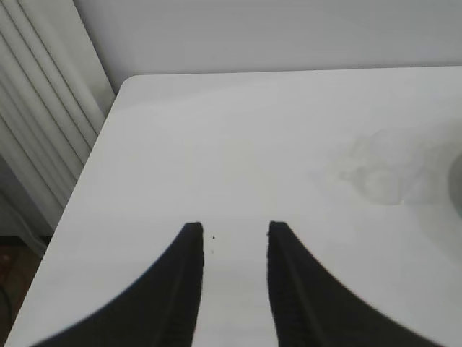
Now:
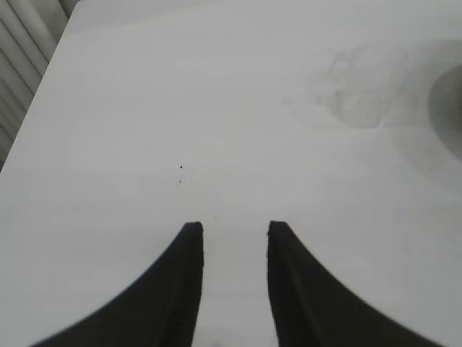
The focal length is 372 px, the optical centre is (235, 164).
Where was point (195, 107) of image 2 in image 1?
[227, 181]
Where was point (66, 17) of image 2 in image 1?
[114, 93]
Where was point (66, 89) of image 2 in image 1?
[112, 161]
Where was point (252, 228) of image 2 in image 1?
hidden
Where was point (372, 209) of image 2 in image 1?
[395, 287]
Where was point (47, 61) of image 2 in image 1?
[96, 134]
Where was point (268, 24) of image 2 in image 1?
[294, 103]
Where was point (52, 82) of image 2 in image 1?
[100, 155]
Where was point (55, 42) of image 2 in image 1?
[104, 116]
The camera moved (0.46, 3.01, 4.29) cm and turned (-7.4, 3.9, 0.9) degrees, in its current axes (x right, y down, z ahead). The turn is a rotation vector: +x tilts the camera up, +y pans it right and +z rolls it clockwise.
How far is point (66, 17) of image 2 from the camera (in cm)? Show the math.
In image 1: (114, 93)
Lens distortion: small
With the camera's turn undone = (114, 93) rotated by (7.4, -3.9, -0.9) degrees = (79, 41)
Shift in y = 41 - 17 = 24 px
Pixels from centre = 41 - 164 = -123 px
Depth = (focal length * move down - pixels from centre * move ahead) / shift = (372 * 3.01 - (-123) * 4.29) / 24 = (1119.72 - (-527.67)) / 24 = 1647.39 / 24 = 68.6 cm
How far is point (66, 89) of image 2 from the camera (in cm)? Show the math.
In image 1: (112, 161)
Lens distortion: small
With the camera's turn undone = (112, 161) rotated by (7.4, -3.9, -0.9) degrees = (81, 114)
Shift in y = 114 - 89 = 25 px
Pixels from centre = 114 - 164 = -50 px
Depth = (focal length * move down - pixels from centre * move ahead) / shift = (372 * 3.01 - (-50) * 4.29) / 25 = (1119.72 - (-214.5)) / 25 = 1334.22 / 25 = 53.4 cm
